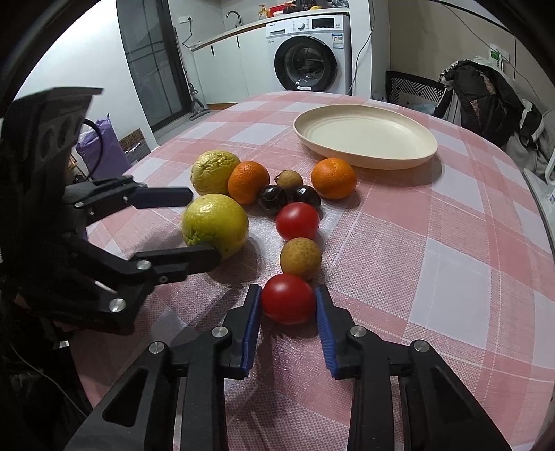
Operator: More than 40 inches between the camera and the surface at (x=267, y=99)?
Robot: No.
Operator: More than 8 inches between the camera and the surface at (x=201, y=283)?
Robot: No.
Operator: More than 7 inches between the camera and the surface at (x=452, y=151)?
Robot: Yes.
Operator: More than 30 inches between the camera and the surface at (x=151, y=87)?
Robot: Yes.
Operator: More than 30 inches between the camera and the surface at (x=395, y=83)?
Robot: Yes.
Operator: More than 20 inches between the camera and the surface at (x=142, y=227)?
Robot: No.
